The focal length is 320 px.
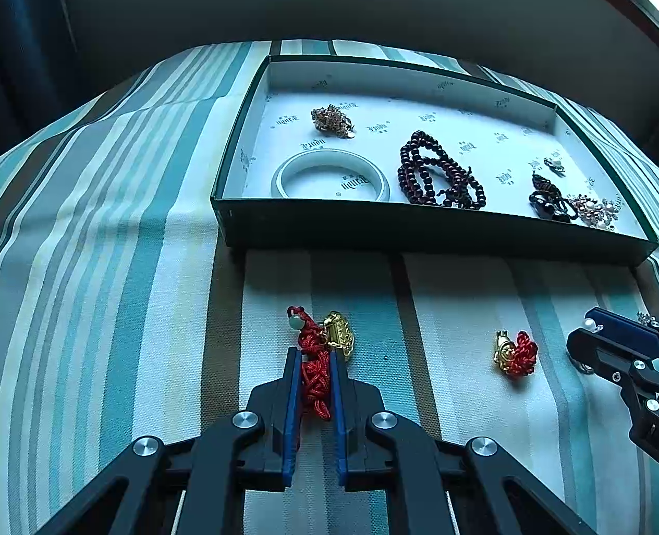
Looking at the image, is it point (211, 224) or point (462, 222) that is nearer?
point (462, 222)

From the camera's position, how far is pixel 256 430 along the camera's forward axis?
73 mm

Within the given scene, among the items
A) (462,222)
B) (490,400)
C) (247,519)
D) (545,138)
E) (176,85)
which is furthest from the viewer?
(176,85)

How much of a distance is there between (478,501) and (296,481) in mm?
76

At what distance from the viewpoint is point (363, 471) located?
0.063m

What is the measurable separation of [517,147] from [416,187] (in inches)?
6.45

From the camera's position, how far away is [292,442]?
73mm

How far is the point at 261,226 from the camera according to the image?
0.487 ft

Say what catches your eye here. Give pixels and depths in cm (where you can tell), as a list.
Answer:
- dark bead bracelet (441, 177)
- white bangle (331, 177)
- shallow green box (420, 234): 15.5 cm
- red knotted cord (316, 386)
- gold pendant (340, 334): 13.1 cm

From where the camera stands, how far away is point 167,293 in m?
0.145

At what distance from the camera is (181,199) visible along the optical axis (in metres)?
0.182

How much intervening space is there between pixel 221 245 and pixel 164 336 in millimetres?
58

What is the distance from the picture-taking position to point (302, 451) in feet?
0.359

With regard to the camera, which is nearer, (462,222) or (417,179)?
(462,222)

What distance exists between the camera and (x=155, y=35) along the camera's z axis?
1.737 feet

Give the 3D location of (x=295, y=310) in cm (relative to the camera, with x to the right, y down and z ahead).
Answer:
(-1.5, 1.8, 13.6)

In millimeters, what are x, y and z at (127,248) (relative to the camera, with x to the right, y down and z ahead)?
(-116, -12, 159)

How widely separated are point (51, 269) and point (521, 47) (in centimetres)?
100.4
